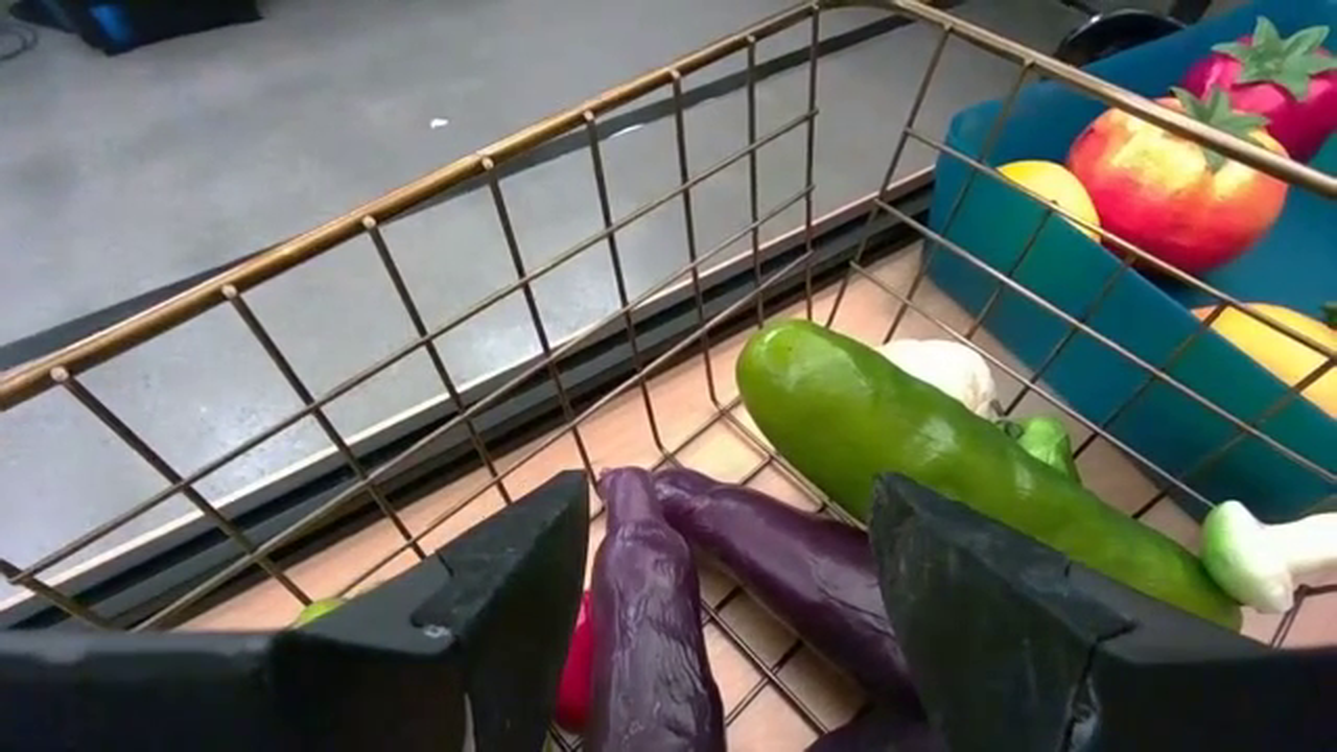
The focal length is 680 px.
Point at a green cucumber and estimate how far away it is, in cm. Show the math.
Pixel: (920, 448)
Endpoints: (736, 372), (1239, 612)
Span in the image = sqrt((1239 - 736)**2 + (612 - 372)**2) = 557 px
Actual span ~ 15.5 cm
Distance from the camera = focal length * actual span / span in the image = 680 * 15.5 / 557 = 18.9 cm
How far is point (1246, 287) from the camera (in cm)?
30.5
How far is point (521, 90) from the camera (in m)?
1.892
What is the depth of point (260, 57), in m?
1.989
